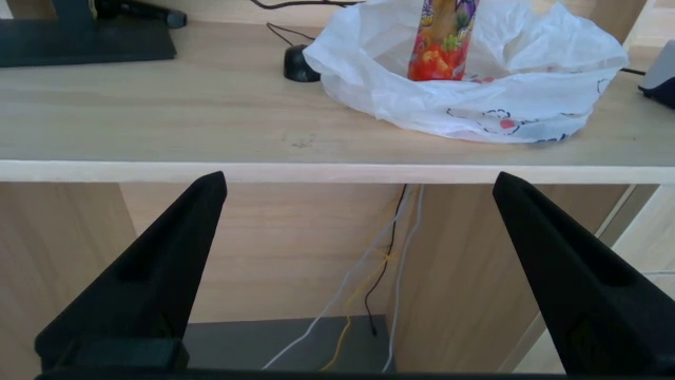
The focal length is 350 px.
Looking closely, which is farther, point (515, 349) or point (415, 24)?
point (515, 349)

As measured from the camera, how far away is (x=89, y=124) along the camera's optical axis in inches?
12.32

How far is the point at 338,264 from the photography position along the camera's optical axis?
1.026 m

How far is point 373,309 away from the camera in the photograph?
3.808 ft

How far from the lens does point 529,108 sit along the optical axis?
1.008 feet

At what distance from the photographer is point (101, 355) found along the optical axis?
6.2 centimetres

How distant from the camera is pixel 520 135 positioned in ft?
1.042

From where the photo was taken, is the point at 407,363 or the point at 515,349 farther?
the point at 407,363

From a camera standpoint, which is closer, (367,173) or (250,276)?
(367,173)

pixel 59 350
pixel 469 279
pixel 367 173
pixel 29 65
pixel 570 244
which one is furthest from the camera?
pixel 469 279

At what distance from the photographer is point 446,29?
0.365m

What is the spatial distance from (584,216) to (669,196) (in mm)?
74

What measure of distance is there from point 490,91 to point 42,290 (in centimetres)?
70.6

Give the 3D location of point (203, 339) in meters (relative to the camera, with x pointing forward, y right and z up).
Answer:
(1.101, -0.425, -0.448)

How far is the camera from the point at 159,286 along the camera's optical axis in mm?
80

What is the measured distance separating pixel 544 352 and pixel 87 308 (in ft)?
1.948

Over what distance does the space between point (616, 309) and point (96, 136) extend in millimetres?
358

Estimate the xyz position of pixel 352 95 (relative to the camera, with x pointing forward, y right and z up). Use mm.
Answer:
(332, 16, 100)

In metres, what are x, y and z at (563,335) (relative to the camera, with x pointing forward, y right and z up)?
(0.091, 0.061, -0.036)

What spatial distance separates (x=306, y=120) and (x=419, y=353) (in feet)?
2.498

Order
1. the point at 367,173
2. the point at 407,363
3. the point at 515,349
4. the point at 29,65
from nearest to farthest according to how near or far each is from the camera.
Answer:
the point at 367,173
the point at 29,65
the point at 515,349
the point at 407,363

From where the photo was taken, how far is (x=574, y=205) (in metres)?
0.408

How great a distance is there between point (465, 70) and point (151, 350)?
43.4cm
